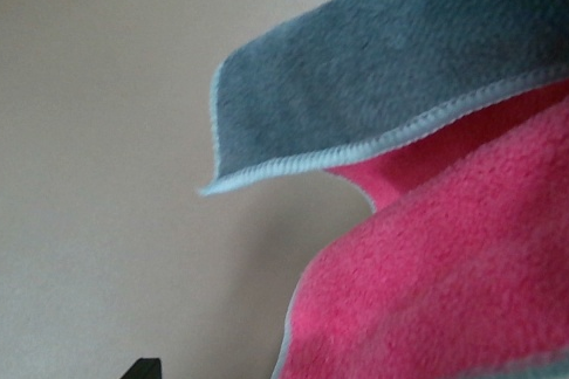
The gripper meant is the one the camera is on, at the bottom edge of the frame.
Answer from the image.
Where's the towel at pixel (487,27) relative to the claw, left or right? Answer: right
